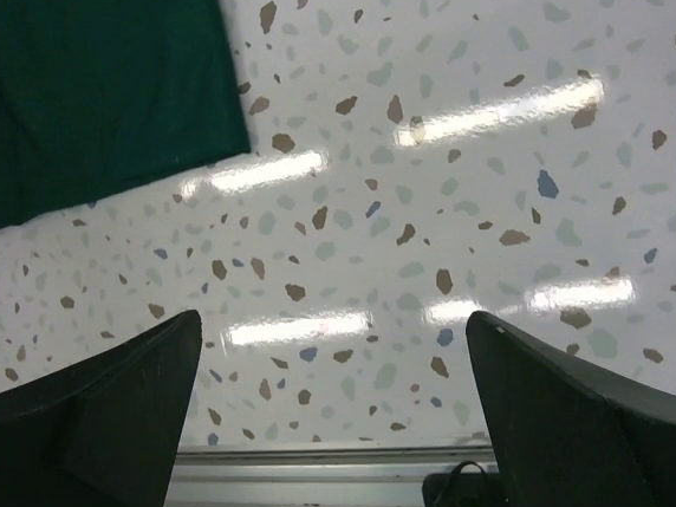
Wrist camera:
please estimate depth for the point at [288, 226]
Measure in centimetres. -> Somewhere near 40.2 cm.
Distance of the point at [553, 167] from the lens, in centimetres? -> Roughly 33.2 cm from the viewpoint.
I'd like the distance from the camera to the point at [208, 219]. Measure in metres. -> Looks like 0.426 m.
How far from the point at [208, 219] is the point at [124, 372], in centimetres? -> Close to 34.3 cm.
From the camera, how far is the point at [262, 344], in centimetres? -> The depth is 42.6 cm.
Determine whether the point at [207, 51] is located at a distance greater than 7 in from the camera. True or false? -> true
